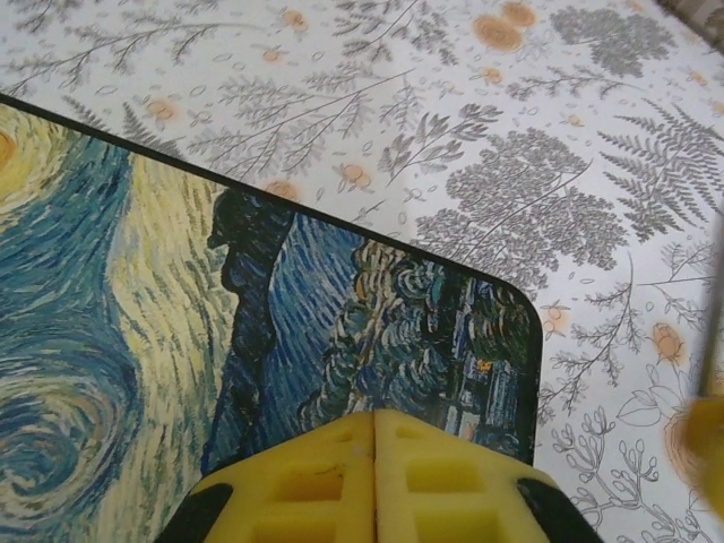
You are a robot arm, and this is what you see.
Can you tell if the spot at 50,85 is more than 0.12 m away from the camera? Yes
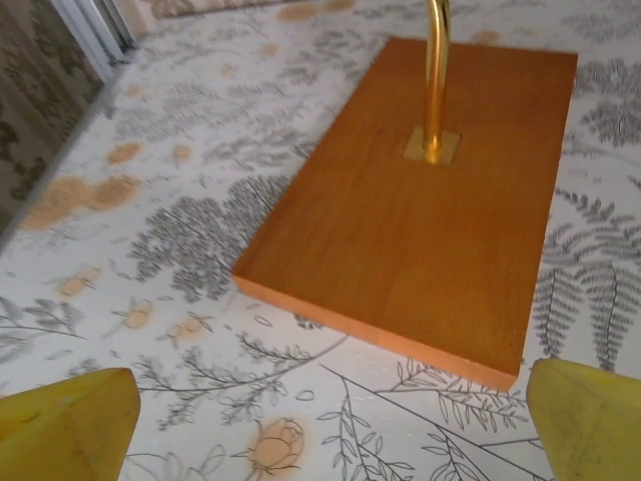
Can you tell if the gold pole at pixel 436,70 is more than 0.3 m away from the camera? No
